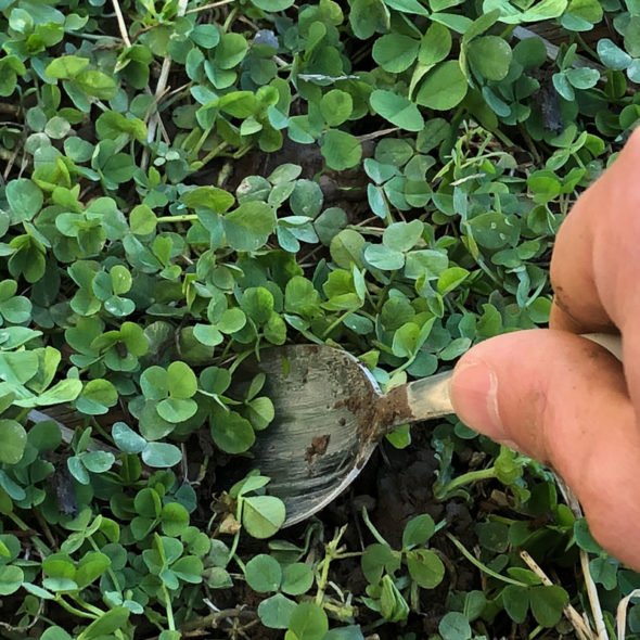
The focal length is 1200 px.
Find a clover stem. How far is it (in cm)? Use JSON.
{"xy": [481, 564], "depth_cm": 27.6}
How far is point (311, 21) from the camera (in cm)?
31.7
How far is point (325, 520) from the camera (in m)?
0.28
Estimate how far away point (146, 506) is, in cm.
26.7
